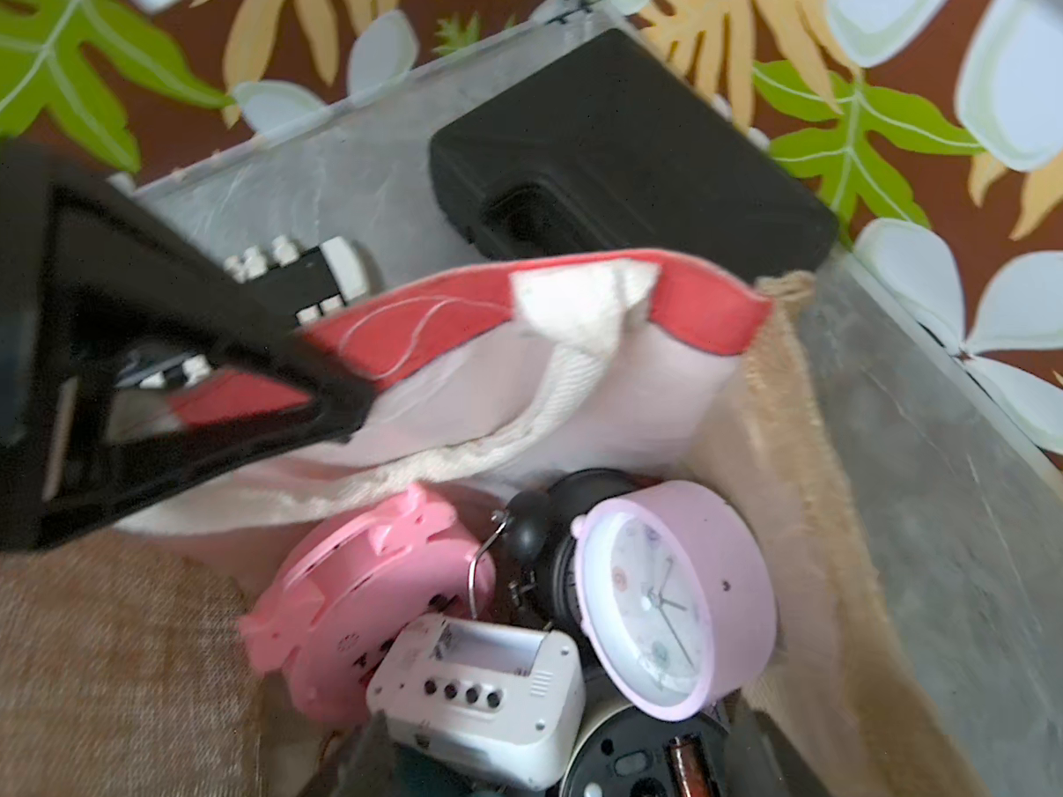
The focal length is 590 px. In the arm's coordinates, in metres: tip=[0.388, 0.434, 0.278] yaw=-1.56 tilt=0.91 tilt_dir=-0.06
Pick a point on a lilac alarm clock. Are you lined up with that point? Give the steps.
Lilac alarm clock: at (674, 597)
Where the gripper would land if it went straight down: (515, 732)
Error right in the picture ≈ 0.063 m
Error up in the picture ≈ 0.046 m
Picture right, in the arm's axes = (cos(yaw), sin(yaw)) = (cos(-1.56), sin(-1.56)) = (0.011, -1.000)
Picture up, in the arm's axes = (-sin(yaw), cos(yaw)) = (1.000, 0.011)
Move = error right × picture right + error up × picture up = 0.063 × (0.011, -1.000) + 0.046 × (1.000, 0.011) = (0.047, -0.062) m
Goal = tip + move = (0.388, 0.434) + (0.047, -0.062) = (0.435, 0.372) m
Distance to move = √(0.047² + (-0.062)²) = 0.078 m
Lined up (within 0.02 m)? 0.078 ≥ 0.02, so no
